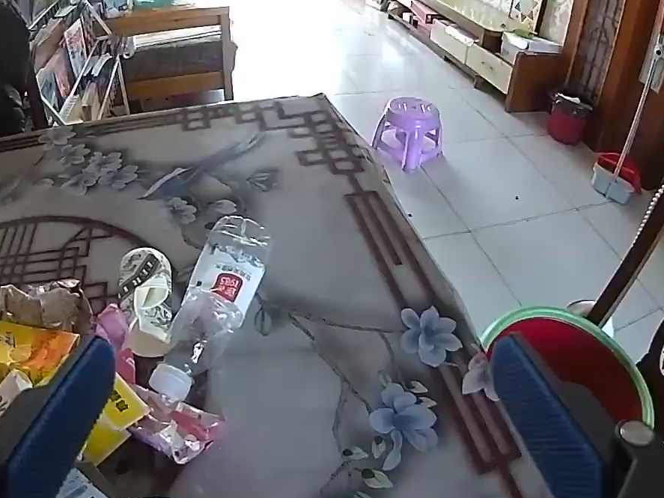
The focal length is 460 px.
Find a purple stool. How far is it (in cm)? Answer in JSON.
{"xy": [408, 130], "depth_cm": 186.5}
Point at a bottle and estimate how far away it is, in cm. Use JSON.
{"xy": [221, 295], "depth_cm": 36.1}
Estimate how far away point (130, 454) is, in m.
0.30
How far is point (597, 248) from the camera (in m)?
1.54
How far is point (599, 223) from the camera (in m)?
1.66
